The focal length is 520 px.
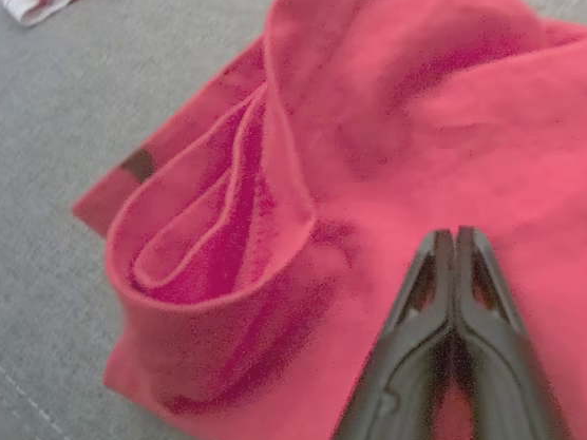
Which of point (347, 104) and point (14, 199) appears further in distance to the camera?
point (14, 199)

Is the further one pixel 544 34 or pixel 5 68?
pixel 5 68

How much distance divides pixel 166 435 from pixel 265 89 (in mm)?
90

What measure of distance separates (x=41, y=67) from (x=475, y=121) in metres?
0.213

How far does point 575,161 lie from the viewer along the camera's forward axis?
96 mm

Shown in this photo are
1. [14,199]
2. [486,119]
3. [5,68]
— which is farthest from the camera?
[5,68]

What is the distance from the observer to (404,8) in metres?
0.114

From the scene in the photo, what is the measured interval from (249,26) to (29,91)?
0.098 metres

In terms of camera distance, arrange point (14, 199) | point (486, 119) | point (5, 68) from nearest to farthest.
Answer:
1. point (486, 119)
2. point (14, 199)
3. point (5, 68)

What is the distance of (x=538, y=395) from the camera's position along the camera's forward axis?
0.064 m

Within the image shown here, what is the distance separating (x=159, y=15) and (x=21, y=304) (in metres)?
0.130

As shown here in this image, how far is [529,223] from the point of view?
9.7cm

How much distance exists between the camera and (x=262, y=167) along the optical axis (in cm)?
11.8

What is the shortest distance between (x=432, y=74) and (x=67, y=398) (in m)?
0.135

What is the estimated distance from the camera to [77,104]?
0.230m

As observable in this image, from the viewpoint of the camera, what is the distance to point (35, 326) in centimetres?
18.7

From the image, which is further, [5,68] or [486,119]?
[5,68]

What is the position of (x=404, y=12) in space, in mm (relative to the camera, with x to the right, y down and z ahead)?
(24, -47, 114)

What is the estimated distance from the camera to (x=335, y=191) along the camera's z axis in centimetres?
11.9

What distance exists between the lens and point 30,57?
0.879 ft

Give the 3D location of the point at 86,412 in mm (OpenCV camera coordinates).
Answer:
(-54, 52, 164)

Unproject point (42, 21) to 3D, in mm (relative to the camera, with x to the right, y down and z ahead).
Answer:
(-116, -95, 284)
